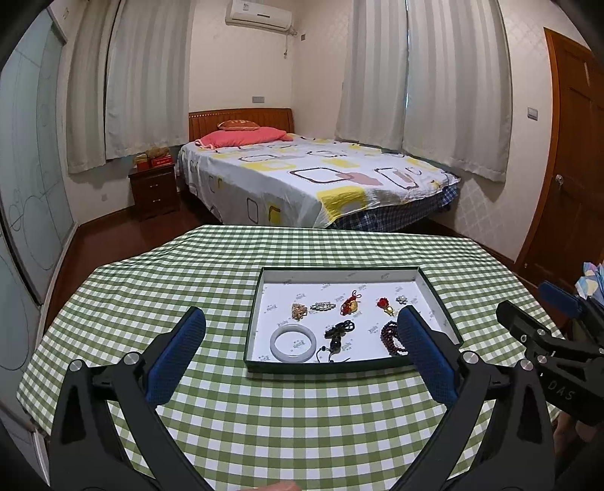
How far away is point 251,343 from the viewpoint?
0.31 m

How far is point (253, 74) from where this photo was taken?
2.23 m

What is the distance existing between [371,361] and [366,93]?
7.055 feet

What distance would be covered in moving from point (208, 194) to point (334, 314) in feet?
4.58

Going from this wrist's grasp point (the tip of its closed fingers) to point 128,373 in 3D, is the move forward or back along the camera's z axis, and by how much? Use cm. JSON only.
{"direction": "back", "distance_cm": 7.7}

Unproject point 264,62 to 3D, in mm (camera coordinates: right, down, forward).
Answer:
(-465, -2247, 2215)

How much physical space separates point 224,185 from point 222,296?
0.96 meters

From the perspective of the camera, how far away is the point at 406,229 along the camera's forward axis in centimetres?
117.6

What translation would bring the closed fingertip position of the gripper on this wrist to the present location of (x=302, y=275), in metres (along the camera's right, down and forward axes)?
(0.002, 0.027, 0.319)

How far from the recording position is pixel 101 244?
1427mm

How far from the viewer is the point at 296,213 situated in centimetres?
78.7

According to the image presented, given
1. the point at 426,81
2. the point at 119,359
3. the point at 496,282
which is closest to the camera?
the point at 119,359

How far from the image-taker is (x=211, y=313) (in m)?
0.37

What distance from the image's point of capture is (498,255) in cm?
135.8

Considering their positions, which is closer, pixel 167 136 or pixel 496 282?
pixel 496 282

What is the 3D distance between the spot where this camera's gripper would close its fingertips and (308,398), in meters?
0.20

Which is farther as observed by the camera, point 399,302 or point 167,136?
point 167,136

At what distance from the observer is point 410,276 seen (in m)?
0.46

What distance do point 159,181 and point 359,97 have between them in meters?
2.04

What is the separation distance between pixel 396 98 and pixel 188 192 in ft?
7.35

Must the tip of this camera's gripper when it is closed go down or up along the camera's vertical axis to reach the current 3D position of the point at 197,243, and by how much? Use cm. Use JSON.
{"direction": "up", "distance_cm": 3.5}

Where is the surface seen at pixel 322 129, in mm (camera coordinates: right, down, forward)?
(232, -1318, 2450)

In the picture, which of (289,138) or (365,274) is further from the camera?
(289,138)

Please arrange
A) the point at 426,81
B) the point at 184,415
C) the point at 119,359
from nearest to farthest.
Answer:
the point at 184,415 → the point at 119,359 → the point at 426,81

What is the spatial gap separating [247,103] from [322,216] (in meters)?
2.40

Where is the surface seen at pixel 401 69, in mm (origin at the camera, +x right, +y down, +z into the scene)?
(827, -1448, 1400)

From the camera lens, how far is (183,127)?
6.273 ft
